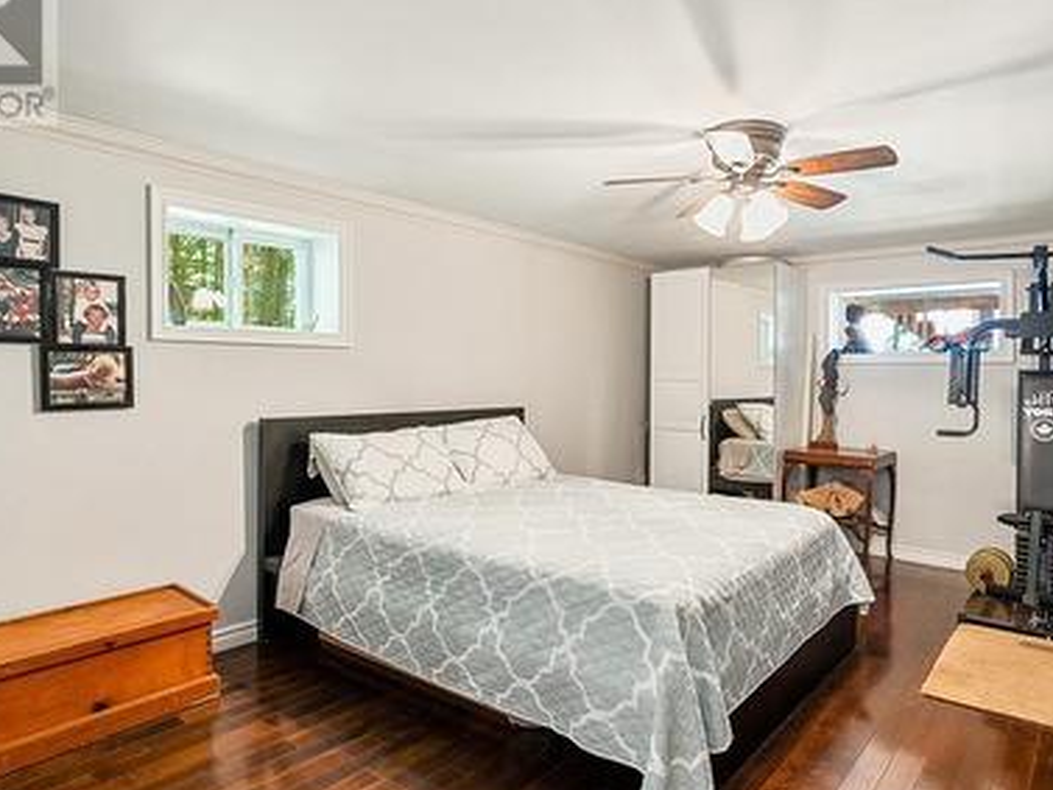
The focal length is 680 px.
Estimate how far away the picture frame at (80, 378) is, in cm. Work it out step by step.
Endpoints: (39, 379), (134, 380)
True size ≈ 38.4 cm
Size in pixels = √((134 - 39)² + (380 - 379)²) = 95 px
Distance from the camera = focal length × true size / size in pixels = 680 × 38.4 / 95 = 274.9 cm
